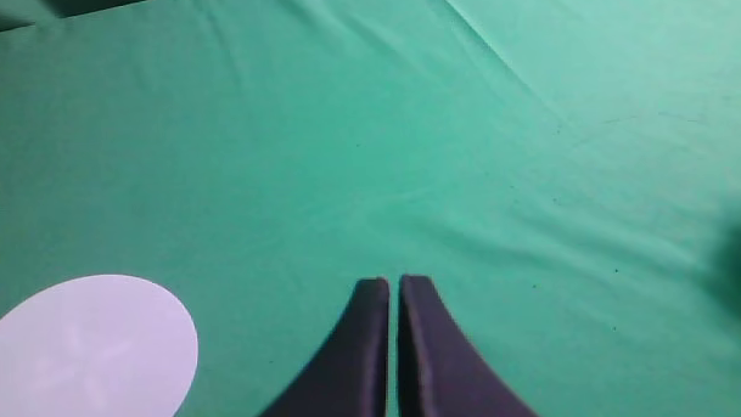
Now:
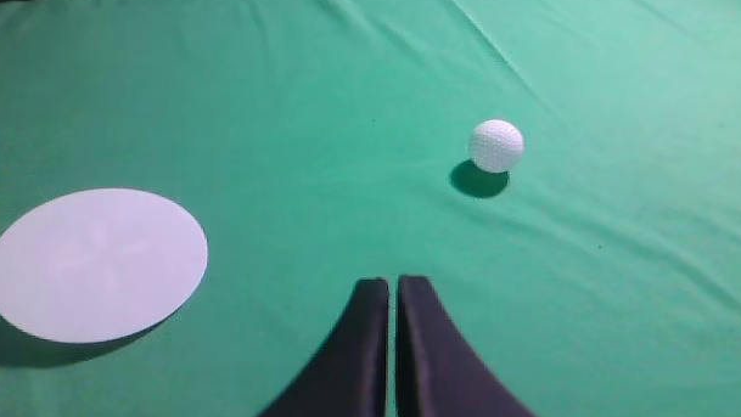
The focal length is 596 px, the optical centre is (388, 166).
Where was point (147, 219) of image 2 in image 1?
[127, 307]
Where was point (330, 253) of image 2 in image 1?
[329, 320]
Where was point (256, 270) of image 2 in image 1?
[251, 353]
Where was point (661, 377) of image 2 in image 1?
out of view
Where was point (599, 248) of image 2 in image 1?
[615, 272]
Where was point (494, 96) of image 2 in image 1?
[485, 96]
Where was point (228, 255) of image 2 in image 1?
[219, 339]
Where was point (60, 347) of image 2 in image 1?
out of view
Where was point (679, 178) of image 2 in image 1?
[692, 172]
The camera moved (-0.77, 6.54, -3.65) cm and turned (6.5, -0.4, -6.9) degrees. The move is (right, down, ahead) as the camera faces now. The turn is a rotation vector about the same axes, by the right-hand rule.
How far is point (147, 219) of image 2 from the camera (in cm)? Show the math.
In image 1: (127, 307)
Lens distortion: small
With the camera's turn undone = (127, 307) rotated by (-6.5, 0.4, 6.9) degrees = (104, 346)
Parallax in y = 346 - 219 = 127 px
Pixels from centre = 346 - 166 = 180 px
Depth = (focal length * move down - pixels from centre * move ahead) / parallax = (596 * 6.54 - 180 * (-3.65)) / 127 = (3897.84 - (-657)) / 127 = 4554.84 / 127 = 35.9 cm
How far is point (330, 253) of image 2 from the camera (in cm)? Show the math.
In image 1: (329, 320)
Lens distortion: small
With the camera's turn undone = (329, 320) rotated by (-6.5, 0.4, 6.9) degrees = (308, 386)
Parallax in y = 386 - 253 = 133 px
Pixels from centre = 386 - 166 = 220 px
Depth = (focal length * move down - pixels from centre * move ahead) / parallax = (596 * 6.54 - 220 * (-3.65)) / 133 = (3897.84 - (-803)) / 133 = 4700.84 / 133 = 35.3 cm
